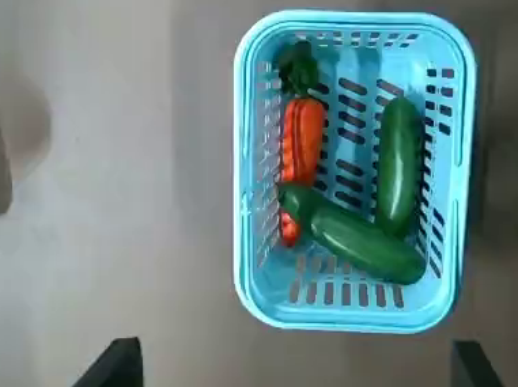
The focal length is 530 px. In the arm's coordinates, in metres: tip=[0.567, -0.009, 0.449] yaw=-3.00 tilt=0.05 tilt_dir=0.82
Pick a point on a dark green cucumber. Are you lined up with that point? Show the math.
Dark green cucumber: pixel (337, 230)
Where the gripper would land: (339, 151)
Offset right in the picture ~ 0.000 m
Offset up in the picture ~ -0.069 m
Picture right, in the arm's axes = (cos(yaw), sin(yaw)) = (cos(-3.00), sin(-3.00)) = (-0.990, -0.141)
Picture up, in the arm's axes = (-sin(yaw), cos(yaw)) = (0.141, -0.990)
Move = offset right * picture right + offset up * picture up = 0.000 * (-0.990, -0.141) + (-0.069) * (0.141, -0.990) = (-0.010, 0.068) m
Target = tip + move = (0.567, -0.009) + (-0.010, 0.068) = (0.557, 0.059) m
Length of the move = sqrt((-0.010)**2 + 0.068**2) = 0.069 m
Lined up (within 0.02 m)? 0.069 >= 0.02, so no
